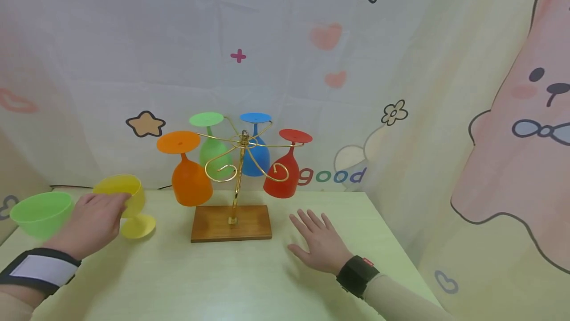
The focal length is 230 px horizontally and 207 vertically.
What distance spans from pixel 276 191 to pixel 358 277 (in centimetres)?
26.4

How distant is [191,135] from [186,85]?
0.732ft

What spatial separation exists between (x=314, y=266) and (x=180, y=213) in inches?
15.91

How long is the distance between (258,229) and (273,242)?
59 mm

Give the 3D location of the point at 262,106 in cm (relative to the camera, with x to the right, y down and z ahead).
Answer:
(-5.1, -16.4, 62.2)

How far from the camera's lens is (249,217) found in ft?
2.20

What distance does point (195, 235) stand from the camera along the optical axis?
591 millimetres

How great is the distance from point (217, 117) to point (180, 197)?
211 mm

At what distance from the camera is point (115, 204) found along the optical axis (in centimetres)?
40.7

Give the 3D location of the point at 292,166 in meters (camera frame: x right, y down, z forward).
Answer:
(0.028, 0.015, 0.545)

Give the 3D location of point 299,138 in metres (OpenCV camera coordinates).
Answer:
(0.040, -0.056, 0.508)

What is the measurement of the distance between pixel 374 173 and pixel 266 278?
53.8 cm

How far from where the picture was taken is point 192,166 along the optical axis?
1.521ft

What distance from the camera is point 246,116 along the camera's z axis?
557mm

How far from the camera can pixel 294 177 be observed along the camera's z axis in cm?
55.6

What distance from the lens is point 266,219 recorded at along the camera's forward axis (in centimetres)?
67.8

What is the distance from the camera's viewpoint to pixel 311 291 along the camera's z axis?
0.53 metres

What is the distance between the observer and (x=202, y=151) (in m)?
0.56
